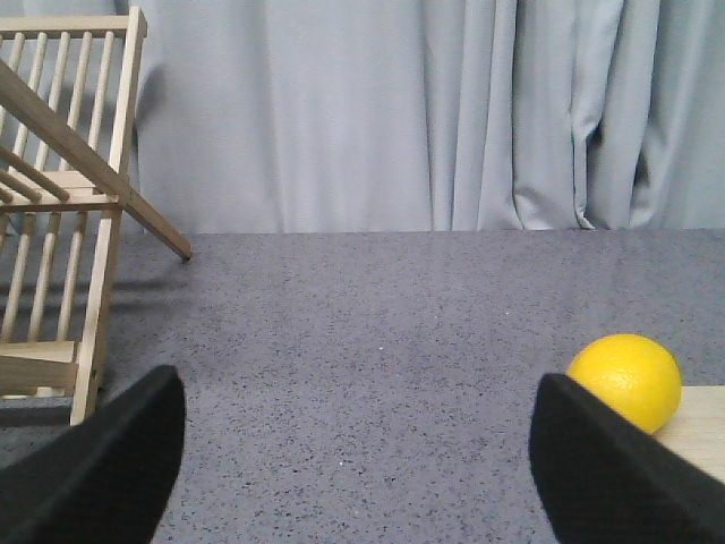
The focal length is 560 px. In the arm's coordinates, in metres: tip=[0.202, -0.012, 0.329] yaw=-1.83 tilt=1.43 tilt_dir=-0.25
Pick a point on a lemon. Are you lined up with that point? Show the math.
Lemon: at (628, 371)
Spot straight below the gripper: below the image
Error right in the image ~ 0.166 m
Error up in the image ~ 0.190 m
Image right, in the arm's axes = (cos(yaw), sin(yaw)) = (cos(-1.83), sin(-1.83)) = (-0.256, -0.967)
Image up, in the arm's axes = (-sin(yaw), cos(yaw)) = (0.967, -0.256)
Move = error right * image right + error up * image up = 0.166 * (-0.256, -0.967) + 0.190 * (0.967, -0.256) = (0.141, -0.209) m
Target = tip + move = (0.202, -0.012) + (0.141, -0.209) = (0.343, -0.221) m
Distance to move = sqrt(0.141**2 + (-0.209)**2) = 0.252 m
Lined up (within 0.02 m)? 0.252 >= 0.02, so no
